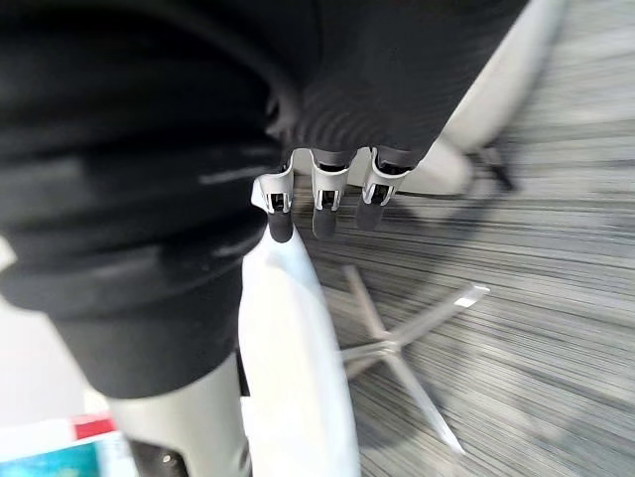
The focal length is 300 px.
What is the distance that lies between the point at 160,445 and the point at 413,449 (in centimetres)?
73.7

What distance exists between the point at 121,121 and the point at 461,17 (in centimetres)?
5.2

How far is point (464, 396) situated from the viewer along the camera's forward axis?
1.879 ft

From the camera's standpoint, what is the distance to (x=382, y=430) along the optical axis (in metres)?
0.704

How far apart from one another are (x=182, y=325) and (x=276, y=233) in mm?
99

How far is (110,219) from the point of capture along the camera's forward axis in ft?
0.149

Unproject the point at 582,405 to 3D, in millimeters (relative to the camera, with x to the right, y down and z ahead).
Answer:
(419, 237, 452)

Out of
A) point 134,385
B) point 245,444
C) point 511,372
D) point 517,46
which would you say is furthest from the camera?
point 511,372

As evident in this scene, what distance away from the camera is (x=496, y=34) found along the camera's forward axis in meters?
0.050

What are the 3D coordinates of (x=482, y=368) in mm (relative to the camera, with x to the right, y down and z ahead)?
(320, 215, 553)

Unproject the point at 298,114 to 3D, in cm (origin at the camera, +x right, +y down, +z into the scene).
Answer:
(-0.2, -2.8, 6.1)

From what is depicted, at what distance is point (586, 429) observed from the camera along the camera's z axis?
0.446 metres

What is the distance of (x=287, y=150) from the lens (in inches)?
3.01

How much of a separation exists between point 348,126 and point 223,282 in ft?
0.147

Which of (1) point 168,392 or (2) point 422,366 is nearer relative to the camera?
(1) point 168,392

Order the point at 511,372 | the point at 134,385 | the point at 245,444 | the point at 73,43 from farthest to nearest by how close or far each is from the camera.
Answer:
1. the point at 511,372
2. the point at 245,444
3. the point at 134,385
4. the point at 73,43

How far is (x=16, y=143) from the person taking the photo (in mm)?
37

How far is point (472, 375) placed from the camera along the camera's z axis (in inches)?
22.24

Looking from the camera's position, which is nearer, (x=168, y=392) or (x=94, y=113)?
(x=94, y=113)

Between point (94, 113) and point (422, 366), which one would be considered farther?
point (422, 366)

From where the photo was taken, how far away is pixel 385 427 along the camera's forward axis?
697 millimetres

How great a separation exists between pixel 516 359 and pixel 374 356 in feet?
0.833

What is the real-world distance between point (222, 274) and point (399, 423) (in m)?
0.752
